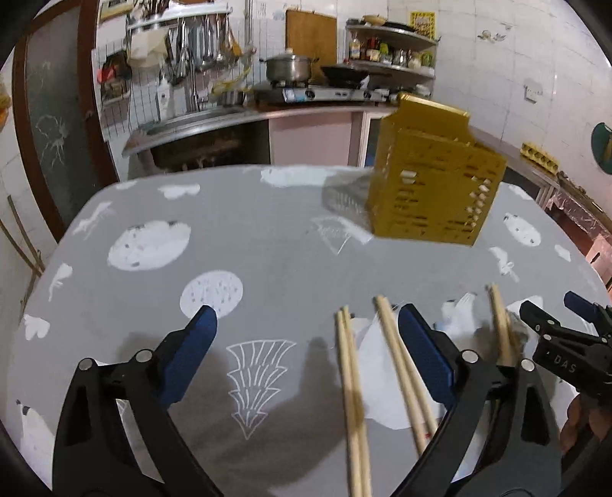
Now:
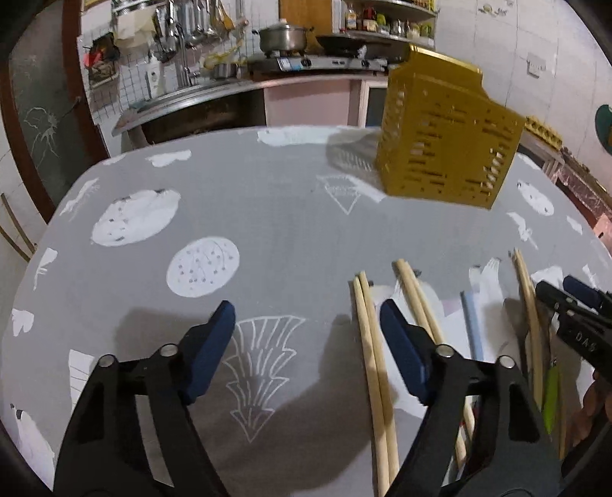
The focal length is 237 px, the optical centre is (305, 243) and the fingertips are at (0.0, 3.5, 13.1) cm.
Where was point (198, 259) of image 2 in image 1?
[207, 289]
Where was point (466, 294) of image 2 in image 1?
[438, 325]
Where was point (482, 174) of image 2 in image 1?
[464, 214]
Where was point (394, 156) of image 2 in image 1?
[380, 202]
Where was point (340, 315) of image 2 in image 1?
[325, 341]
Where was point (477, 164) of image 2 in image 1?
[459, 206]
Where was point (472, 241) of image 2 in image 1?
[450, 277]
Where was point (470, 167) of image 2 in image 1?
[452, 210]
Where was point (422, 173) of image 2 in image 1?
[406, 217]
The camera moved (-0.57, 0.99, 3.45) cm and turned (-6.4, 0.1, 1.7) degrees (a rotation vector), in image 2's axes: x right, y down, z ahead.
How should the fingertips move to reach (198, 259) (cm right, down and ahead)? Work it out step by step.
Match in image 1: (207, 289)
Lens distortion: small
Corrected for the turn = (207, 289) rotated by (6.4, -0.1, -1.7) degrees = (209, 265)
Disparity in x = 209 - 198 = 11 px
Pixels from centre = 209 - 305 = -96 px
Depth = (focal length * move right - pixels from centre * move ahead) / disparity = (237 * (-0.57) - (-96) * 3.45) / 11 = (-135.09 - (-331.2)) / 11 = 196.11 / 11 = 17.8 cm
Right of the camera ≈ -8.7 cm
Down from the camera ≈ 1.3 cm
From the fingertips = (right, down, depth) - fingertips = (-8.7, 1.3, 17.8) - (0.0, 3.5, 13.1) = (-8.7, -2.2, 4.7) cm
If I closed now, would that point be between the fingertips? no
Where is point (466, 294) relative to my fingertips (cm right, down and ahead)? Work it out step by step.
Match in image 1: (438, 325)
Lens distortion: too large to triangulate
Depth ≈ 15.3 cm
Right of the camera ≈ 12.7 cm
Down from the camera ≈ 4.0 cm
From the fingertips = (right, down, depth) - fingertips = (12.7, 4.0, 15.3) - (0.0, 3.5, 13.1) = (12.7, 0.5, 2.2) cm
If I closed now, would that point be between the fingertips? no
